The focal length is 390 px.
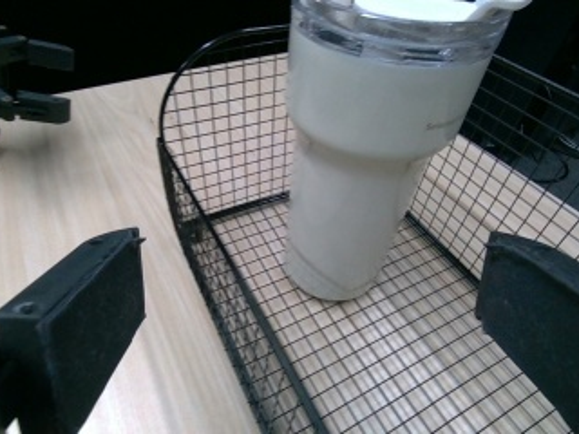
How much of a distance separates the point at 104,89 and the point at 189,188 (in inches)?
14.73

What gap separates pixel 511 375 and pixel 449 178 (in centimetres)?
22.4

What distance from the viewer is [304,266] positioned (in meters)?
0.287

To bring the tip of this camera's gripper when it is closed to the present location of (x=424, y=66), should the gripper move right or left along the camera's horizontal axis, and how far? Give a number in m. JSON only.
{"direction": "right", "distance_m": 0.052}

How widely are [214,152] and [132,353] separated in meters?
0.247

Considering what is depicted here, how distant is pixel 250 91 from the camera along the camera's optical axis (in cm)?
55.3

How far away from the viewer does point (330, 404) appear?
254 millimetres

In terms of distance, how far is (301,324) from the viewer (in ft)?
0.961

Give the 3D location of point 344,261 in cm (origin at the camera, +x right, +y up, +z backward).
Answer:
(3.7, -3.0, -26.6)

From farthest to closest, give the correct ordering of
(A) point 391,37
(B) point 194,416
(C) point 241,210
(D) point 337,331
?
1. (C) point 241,210
2. (D) point 337,331
3. (B) point 194,416
4. (A) point 391,37

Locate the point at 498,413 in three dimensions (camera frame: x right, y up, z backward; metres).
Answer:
(0.135, -0.127, -0.260)

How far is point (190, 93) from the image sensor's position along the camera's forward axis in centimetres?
53.5

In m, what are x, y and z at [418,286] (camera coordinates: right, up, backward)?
(0.106, -0.058, -0.330)

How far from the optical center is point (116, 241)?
8.2cm

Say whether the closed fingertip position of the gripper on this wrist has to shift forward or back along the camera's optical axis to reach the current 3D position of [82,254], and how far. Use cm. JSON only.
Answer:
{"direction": "back", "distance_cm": 3.5}

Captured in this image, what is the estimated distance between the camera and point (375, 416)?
0.251m

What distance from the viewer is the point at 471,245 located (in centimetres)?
37.1

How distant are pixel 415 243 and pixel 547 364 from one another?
300mm

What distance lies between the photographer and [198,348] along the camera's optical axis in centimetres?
27.3

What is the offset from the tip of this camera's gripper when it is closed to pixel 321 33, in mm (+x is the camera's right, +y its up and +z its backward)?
(10, 86, -57)

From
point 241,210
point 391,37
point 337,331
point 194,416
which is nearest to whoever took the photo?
point 391,37

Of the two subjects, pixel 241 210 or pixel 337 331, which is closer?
pixel 337 331

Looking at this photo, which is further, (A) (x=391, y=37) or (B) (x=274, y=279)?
(B) (x=274, y=279)

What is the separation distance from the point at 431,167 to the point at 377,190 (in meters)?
0.266

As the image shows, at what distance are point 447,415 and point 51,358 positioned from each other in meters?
0.263

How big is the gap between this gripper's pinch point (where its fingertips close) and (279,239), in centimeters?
24.2

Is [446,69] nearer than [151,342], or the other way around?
[446,69]
